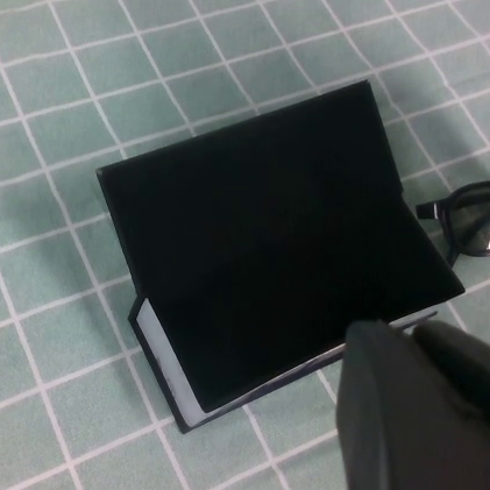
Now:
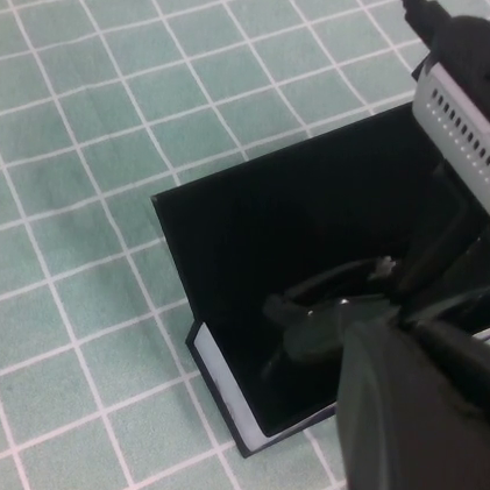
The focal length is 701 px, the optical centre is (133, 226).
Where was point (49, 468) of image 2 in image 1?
out of view
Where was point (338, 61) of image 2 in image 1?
[288, 41]
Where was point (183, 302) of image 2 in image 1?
[126, 278]
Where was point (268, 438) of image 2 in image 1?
[207, 413]
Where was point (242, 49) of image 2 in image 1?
[194, 25]
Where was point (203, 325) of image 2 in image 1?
[145, 301]
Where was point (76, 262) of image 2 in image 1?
[18, 236]
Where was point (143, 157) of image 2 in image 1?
[91, 131]
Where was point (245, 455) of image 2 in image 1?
[183, 431]
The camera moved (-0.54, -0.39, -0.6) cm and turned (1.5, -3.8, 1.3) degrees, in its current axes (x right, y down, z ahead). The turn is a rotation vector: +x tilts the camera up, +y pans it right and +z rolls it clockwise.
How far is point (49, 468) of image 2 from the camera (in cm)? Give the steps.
Same point in image 1: out of view, so can't triangulate
Depth by eye ≈ 35.7 cm
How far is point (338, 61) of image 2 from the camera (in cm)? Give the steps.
Same point in image 1: (288, 41)
Lens distortion: small
With the camera's turn undone = (288, 41) rotated by (-1.5, 3.8, -1.3) degrees = (332, 54)
Shift in y = 54 - 61 = -7 px, too small to triangulate
Depth by eye ≈ 49.2 cm
